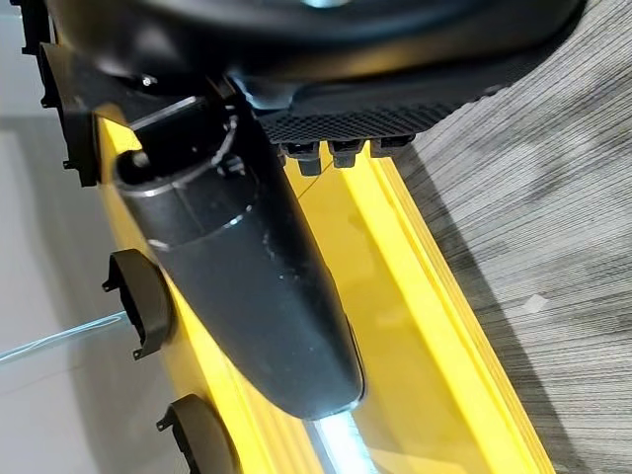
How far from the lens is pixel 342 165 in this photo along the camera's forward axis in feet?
0.60

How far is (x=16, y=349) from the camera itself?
0.86m

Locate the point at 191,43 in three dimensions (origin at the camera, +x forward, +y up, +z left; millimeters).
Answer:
(45, 30, 19)

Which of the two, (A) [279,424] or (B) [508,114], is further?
(B) [508,114]

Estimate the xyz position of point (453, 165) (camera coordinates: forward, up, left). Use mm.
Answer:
(690, 186, -320)

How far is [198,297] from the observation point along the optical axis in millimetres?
65

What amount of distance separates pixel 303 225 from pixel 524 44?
0.05 m

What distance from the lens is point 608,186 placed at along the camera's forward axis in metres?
0.50

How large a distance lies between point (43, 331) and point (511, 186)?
132.8 centimetres

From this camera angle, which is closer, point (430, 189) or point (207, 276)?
point (207, 276)

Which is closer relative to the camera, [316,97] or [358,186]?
[316,97]

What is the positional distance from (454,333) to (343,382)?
0.54 meters

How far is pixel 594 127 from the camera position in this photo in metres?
0.50

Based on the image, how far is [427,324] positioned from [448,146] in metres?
0.41

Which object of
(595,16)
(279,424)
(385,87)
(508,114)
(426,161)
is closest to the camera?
(385,87)

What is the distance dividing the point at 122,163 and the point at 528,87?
0.72 meters

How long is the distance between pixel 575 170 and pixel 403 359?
0.49m

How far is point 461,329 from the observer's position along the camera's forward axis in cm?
54.7

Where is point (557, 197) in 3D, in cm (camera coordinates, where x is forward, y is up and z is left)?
(55.8, 8.9, -45.4)

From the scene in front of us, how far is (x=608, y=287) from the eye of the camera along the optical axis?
0.53 metres

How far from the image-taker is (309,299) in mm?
71

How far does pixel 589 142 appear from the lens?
50.7 cm

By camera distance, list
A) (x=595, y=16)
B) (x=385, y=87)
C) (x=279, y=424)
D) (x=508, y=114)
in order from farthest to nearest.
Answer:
(x=508, y=114) > (x=595, y=16) > (x=279, y=424) > (x=385, y=87)
